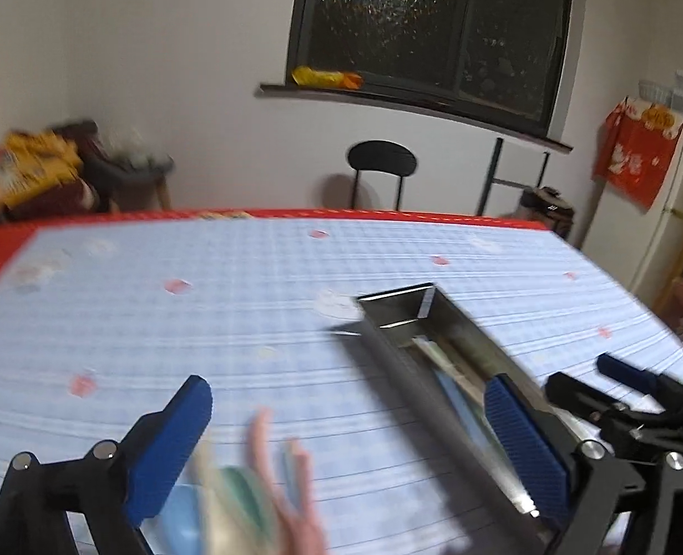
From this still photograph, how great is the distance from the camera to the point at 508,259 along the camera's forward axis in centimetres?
53.0

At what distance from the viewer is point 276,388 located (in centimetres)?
26.5

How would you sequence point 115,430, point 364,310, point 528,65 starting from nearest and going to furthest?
point 115,430 < point 364,310 < point 528,65

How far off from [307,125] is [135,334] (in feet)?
3.58

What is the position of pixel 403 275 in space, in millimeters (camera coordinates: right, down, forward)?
(81, -3, 442)

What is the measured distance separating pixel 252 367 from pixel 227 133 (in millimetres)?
1087

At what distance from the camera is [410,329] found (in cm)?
34.8

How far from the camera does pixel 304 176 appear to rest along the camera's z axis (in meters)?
1.29

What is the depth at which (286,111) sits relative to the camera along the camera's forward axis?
44.77 inches

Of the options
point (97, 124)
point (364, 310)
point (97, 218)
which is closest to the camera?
point (364, 310)

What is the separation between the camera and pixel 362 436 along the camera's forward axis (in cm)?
23.6

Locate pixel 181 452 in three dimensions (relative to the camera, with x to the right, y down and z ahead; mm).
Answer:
(-46, 50, 81)

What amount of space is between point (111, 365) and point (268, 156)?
3.602 feet

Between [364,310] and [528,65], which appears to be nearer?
[364,310]

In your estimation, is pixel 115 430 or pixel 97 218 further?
pixel 97 218

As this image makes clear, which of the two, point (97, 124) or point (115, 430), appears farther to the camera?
point (97, 124)

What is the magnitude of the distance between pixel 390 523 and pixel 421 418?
0.09 meters

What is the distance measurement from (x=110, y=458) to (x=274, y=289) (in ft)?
1.07

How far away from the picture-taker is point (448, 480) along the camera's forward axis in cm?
20.6

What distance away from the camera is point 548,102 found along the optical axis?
1450 mm

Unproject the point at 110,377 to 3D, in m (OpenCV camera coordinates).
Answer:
(-0.202, 0.085, 0.238)

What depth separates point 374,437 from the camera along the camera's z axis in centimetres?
23.6

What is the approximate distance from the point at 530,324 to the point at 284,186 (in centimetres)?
109.6
